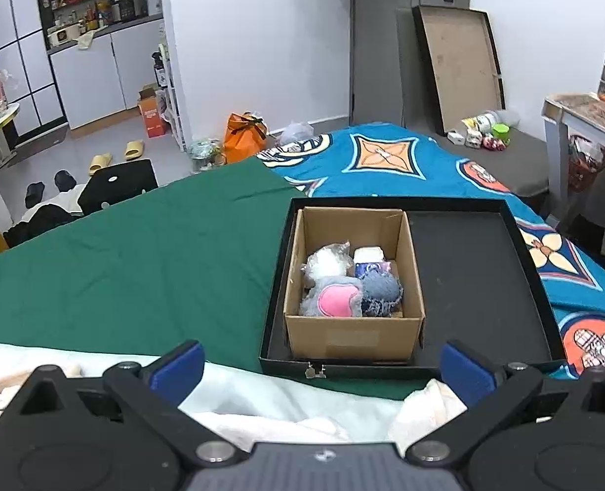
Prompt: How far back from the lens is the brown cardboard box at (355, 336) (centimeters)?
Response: 40.4 centimeters or so.

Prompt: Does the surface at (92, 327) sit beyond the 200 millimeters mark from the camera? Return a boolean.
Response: true

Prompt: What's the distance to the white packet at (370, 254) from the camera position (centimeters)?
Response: Its depth is about 54.4 centimeters.

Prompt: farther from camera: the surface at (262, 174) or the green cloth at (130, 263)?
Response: The surface at (262, 174) is deeper.

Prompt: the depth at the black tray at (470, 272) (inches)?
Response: Around 21.9 inches.

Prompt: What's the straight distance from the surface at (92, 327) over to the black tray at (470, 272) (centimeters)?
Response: Somewhere around 63.2 centimeters.

